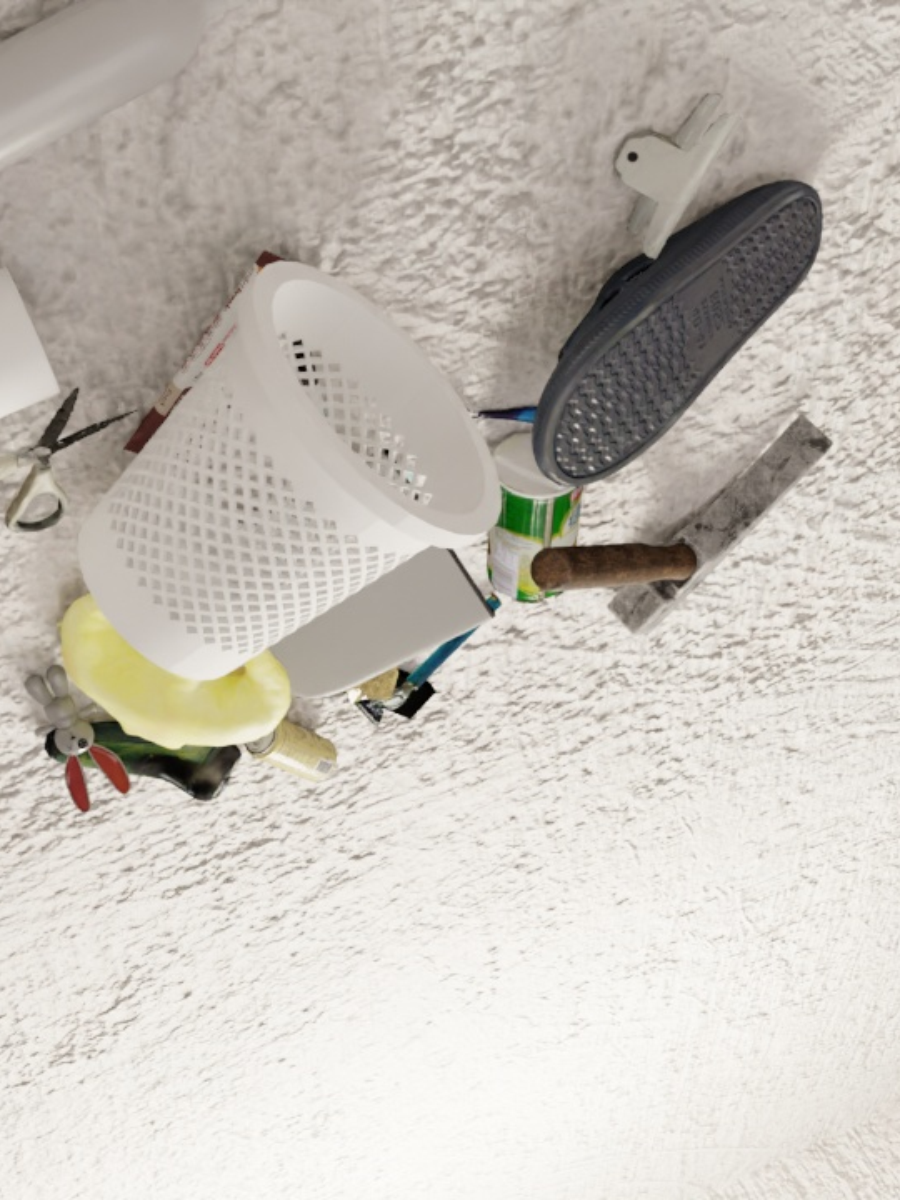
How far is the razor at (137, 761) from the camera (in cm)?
115.8
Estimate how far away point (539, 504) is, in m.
1.091
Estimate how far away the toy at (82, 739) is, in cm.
110.7
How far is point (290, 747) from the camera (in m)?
1.220
